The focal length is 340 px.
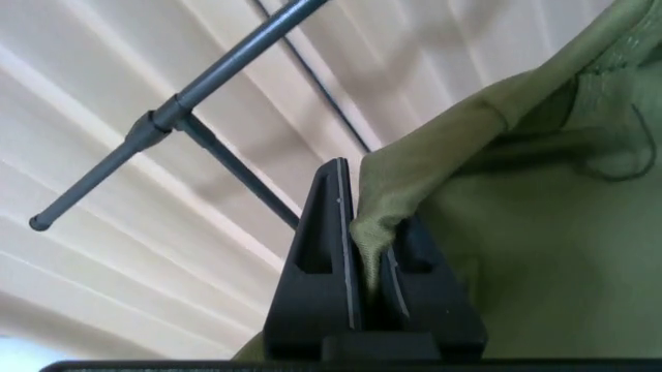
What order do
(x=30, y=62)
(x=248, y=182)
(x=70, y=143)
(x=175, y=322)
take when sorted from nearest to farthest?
(x=248, y=182)
(x=30, y=62)
(x=70, y=143)
(x=175, y=322)

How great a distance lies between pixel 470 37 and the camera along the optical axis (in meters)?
0.600

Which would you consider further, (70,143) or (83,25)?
(70,143)

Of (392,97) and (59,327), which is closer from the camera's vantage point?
(392,97)

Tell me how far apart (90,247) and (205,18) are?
730 millimetres

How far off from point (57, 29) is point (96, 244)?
0.586 metres

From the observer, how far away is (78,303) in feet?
3.557

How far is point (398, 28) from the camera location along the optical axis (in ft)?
1.870

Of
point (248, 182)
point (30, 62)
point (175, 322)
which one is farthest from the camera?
point (175, 322)

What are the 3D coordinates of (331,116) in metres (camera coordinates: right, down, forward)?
(0.004, -0.137, 0.655)

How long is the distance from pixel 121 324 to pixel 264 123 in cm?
100.5

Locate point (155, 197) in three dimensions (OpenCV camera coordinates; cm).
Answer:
(-44.2, 3.0, 84.2)

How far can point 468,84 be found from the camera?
645 mm

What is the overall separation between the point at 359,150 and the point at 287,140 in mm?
165

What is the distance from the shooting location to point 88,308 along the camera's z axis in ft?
3.627

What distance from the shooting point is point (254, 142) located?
2.310 feet

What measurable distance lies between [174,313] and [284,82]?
94.7 cm

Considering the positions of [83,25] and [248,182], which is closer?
[248,182]

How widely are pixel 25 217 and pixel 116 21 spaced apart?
62.5cm

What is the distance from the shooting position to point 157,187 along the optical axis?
82.9 centimetres

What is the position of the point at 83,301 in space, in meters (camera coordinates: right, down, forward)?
(-0.809, 0.380, 1.078)

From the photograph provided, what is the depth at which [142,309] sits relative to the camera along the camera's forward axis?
112.8 cm

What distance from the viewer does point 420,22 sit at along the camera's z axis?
0.556m
